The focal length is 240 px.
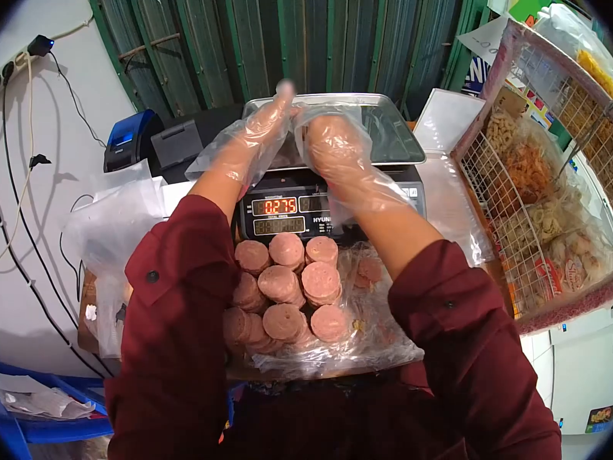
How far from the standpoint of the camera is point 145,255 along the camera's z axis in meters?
0.177

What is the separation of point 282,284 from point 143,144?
39.3cm

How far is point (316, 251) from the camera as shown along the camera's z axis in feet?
1.044

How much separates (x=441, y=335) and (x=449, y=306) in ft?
0.151

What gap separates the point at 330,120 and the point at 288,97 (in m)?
0.072

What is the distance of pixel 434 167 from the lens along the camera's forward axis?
508 mm

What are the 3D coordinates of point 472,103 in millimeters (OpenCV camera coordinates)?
(352, -268, 354)

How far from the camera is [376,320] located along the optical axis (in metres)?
0.346

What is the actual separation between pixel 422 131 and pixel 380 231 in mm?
468

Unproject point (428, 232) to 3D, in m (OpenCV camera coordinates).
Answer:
(0.132, 0.002, 0.232)

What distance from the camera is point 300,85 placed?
0.736 meters

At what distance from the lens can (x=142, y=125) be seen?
0.361 meters

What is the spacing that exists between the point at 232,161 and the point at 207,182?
0.124ft

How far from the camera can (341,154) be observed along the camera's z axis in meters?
0.280

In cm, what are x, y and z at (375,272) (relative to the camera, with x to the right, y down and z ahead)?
(11.5, 7.1, 37.9)

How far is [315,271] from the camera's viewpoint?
0.926 ft

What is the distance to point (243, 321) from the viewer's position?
255 millimetres
